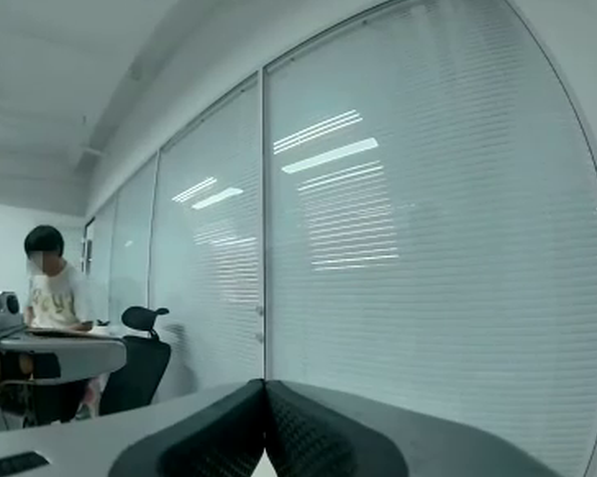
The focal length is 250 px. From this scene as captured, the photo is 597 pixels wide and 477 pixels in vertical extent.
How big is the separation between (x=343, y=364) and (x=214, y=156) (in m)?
1.255

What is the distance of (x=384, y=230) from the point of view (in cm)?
77.2

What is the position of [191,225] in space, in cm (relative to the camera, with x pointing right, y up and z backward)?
(-64.1, 8.6, -140.5)

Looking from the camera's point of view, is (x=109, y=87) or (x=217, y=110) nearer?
(x=217, y=110)

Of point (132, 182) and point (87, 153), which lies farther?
point (87, 153)

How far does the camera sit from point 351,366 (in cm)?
74.7

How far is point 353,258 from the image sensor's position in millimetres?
814

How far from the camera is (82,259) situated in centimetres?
318.6

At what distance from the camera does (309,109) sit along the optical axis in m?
1.022

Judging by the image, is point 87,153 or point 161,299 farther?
point 87,153

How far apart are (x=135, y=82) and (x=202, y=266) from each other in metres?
2.523

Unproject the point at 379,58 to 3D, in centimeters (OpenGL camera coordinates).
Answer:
(33.2, 70.3, -86.4)

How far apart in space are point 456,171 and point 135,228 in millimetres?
2304

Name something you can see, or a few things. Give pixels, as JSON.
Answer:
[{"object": "seated person", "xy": [54, 295]}]

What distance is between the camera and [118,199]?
2.365 m

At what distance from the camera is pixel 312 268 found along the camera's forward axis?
2.942 ft

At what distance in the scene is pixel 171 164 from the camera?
5.533ft

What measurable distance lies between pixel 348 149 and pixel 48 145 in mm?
4536
